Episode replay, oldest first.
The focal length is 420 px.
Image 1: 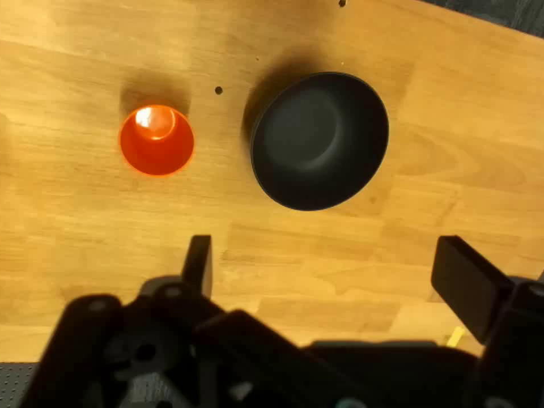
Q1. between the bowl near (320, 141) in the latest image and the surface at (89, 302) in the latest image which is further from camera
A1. bowl near (320, 141) in the latest image

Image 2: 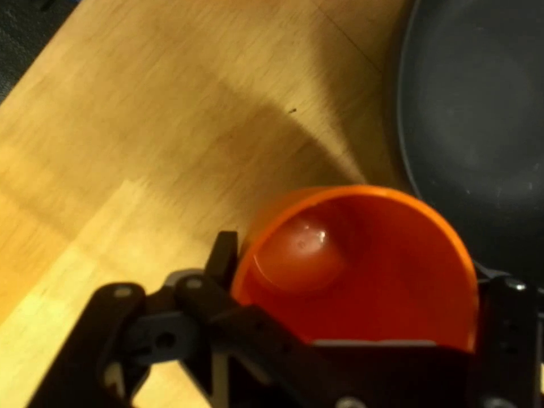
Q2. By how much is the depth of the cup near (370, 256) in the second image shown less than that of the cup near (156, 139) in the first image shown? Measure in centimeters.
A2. 29.4

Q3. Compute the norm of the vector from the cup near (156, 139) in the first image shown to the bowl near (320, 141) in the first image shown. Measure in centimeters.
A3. 21.5

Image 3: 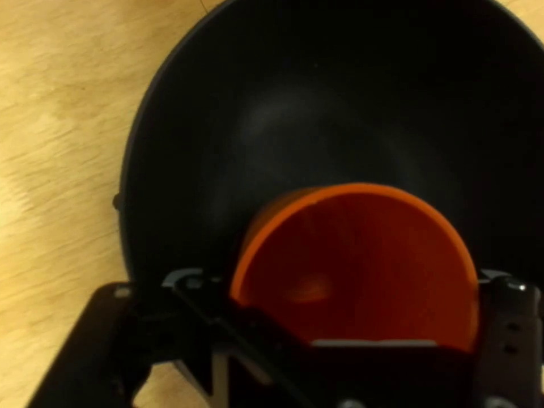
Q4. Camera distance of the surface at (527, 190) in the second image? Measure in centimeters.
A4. 23.0

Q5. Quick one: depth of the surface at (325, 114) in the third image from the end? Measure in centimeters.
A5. 54.7

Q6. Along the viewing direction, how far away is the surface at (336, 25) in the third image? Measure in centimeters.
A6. 16.9

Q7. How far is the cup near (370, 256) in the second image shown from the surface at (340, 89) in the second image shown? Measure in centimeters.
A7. 8.4

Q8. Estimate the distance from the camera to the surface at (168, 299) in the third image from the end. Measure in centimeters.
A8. 10.9

